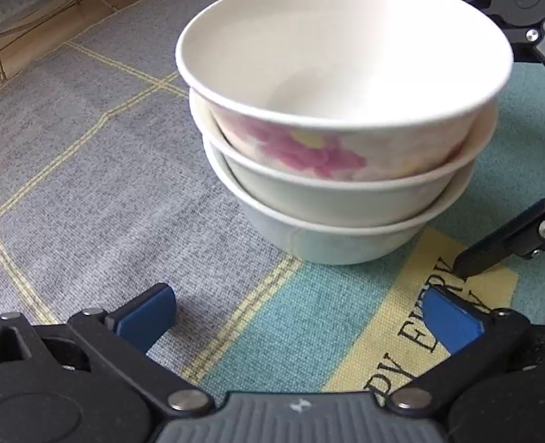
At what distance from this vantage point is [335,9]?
0.15 m

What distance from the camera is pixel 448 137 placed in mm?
89

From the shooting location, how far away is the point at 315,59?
164mm

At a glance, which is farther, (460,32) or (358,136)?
(460,32)

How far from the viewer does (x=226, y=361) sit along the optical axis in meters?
0.14

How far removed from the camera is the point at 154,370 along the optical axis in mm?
73

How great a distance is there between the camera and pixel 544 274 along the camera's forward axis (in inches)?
6.18

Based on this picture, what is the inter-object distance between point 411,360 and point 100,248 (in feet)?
0.50

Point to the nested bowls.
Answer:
[345, 120]

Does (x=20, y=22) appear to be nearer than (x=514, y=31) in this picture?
No

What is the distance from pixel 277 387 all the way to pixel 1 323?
0.324ft

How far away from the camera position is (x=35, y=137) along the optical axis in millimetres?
231

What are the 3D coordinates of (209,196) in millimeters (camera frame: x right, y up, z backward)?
(-32, 12, -193)

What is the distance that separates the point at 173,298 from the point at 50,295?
0.07 m

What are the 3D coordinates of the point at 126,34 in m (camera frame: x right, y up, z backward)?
(-0.142, 0.174, -0.315)

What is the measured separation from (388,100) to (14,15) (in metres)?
0.36

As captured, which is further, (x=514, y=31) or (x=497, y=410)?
(x=514, y=31)

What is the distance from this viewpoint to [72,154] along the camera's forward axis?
0.22 meters
